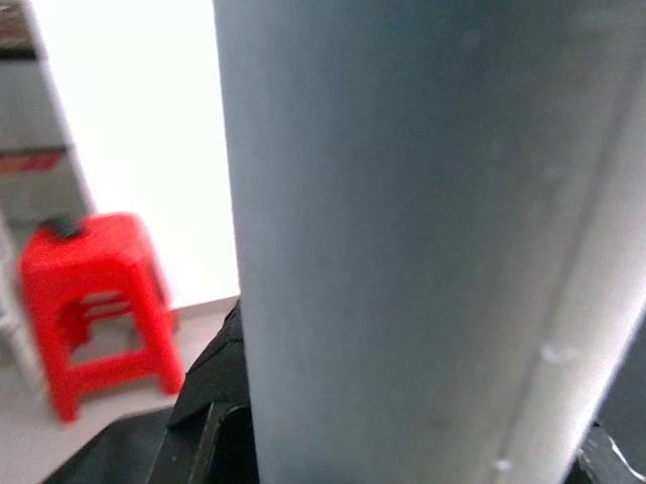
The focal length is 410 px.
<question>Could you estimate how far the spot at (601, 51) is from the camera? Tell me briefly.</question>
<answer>0.037 m.</answer>
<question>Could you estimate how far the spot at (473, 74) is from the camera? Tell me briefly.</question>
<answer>0.037 m.</answer>
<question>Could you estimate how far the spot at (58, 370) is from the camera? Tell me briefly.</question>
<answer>0.966 m.</answer>
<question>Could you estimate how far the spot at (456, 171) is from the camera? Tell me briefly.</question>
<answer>0.040 m.</answer>
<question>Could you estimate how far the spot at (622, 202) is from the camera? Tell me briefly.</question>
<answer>0.042 m.</answer>
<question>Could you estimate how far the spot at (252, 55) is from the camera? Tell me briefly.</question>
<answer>0.042 m.</answer>
